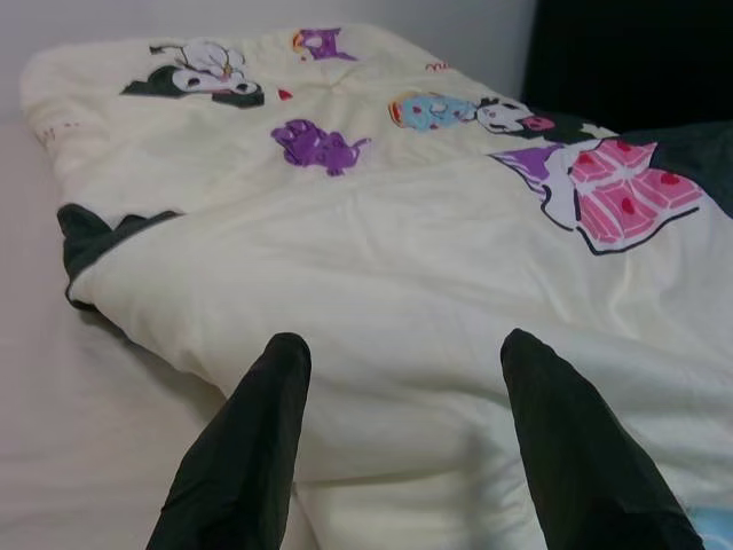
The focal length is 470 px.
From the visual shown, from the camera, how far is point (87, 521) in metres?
0.24

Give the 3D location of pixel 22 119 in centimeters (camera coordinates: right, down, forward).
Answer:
(-51.2, -22.6, 68.7)

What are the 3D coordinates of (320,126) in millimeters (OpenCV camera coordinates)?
(-59, -168, 538)

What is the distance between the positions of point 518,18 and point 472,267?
1.05 metres

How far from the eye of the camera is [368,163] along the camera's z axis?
483mm

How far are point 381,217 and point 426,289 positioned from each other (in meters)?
0.06

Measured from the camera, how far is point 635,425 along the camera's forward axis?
17.2cm

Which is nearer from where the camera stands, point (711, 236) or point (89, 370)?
point (711, 236)

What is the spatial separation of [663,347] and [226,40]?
2.568 feet

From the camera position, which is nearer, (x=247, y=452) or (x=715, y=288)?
(x=247, y=452)

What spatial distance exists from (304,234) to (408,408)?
0.300 ft

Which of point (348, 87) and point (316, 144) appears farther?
point (348, 87)

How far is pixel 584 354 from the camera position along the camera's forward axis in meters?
0.17

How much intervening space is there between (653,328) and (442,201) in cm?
11.3

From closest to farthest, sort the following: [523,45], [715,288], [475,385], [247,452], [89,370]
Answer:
[247,452]
[475,385]
[715,288]
[89,370]
[523,45]

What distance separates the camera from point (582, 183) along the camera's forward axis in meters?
0.26

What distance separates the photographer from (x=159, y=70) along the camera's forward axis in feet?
2.17

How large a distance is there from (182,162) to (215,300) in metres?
0.29

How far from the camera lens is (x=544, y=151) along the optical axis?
27.8cm

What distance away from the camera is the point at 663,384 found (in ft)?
0.56

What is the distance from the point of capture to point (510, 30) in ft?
3.46

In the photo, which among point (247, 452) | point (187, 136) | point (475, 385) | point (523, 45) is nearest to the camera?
point (247, 452)

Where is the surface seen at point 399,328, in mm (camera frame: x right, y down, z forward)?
(10, 20, 175)
